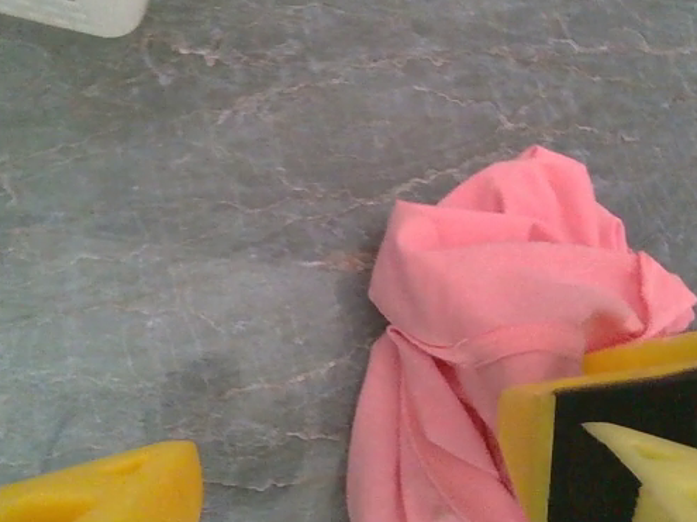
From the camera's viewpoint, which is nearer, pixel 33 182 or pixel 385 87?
pixel 33 182

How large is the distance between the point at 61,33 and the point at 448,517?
28.1 cm

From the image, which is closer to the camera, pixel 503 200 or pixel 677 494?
pixel 677 494

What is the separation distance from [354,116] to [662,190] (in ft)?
0.66

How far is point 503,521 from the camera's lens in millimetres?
220

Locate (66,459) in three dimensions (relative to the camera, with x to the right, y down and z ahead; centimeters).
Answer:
(-11.4, 8.0, 23.0)

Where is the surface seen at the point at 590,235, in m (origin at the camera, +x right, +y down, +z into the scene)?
(0.120, -0.013, 0.268)

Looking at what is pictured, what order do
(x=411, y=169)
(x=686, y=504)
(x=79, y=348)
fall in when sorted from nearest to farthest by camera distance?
(x=686, y=504)
(x=79, y=348)
(x=411, y=169)

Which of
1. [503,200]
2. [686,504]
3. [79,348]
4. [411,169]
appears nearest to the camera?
[686,504]

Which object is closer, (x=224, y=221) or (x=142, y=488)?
(x=142, y=488)

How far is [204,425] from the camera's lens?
24.5 centimetres

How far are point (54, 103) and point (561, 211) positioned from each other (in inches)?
9.71

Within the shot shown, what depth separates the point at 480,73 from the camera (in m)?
0.32

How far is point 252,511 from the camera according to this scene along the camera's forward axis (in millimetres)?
242

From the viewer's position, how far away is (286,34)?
29.3 centimetres

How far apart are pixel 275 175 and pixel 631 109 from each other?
0.23m

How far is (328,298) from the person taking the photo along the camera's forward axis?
269 millimetres

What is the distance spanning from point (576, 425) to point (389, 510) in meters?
0.15

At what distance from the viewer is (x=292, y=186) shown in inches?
10.89

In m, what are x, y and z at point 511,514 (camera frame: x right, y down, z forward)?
(0.065, 0.101, 0.219)

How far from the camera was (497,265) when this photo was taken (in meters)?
0.22

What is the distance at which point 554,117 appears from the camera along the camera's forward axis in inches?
12.80
